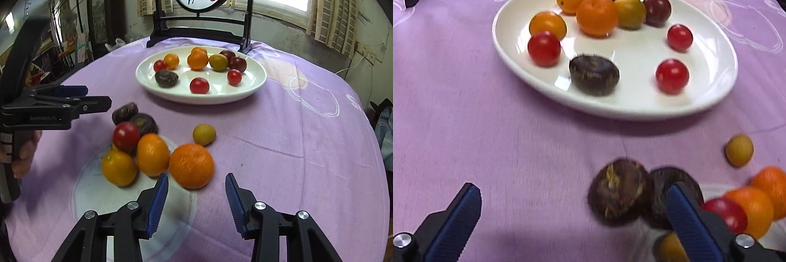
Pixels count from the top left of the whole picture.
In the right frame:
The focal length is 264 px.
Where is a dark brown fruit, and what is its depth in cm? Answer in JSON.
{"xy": [593, 74], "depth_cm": 20.3}
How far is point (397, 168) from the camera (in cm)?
16.7
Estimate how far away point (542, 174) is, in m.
0.18
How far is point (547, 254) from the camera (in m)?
0.14
